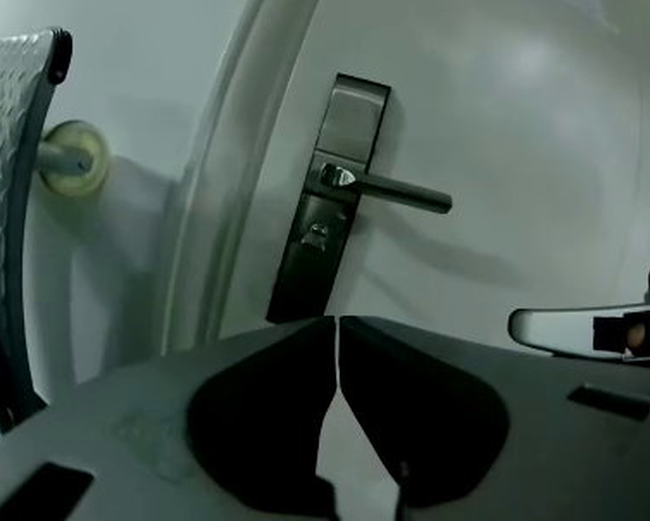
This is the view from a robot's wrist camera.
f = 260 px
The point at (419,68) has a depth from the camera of 247 mm.
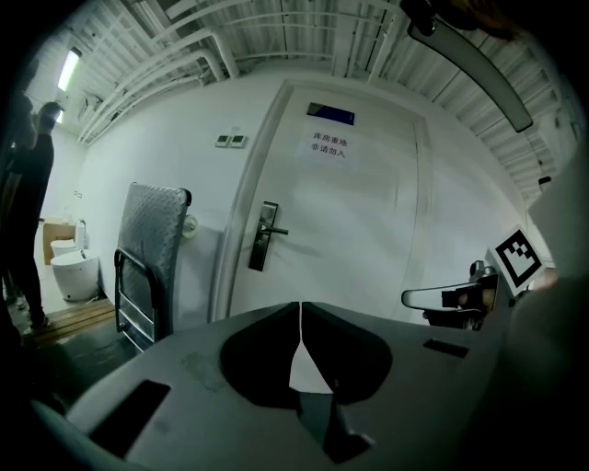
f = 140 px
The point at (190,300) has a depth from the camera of 661 mm.
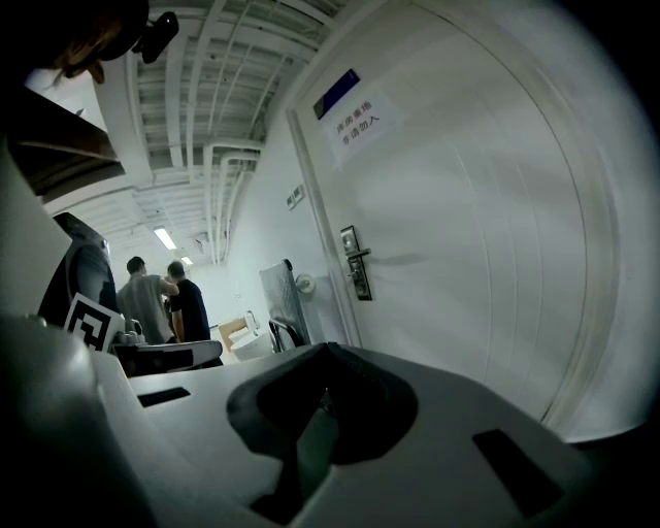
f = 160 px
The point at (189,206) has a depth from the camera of 1796 mm.
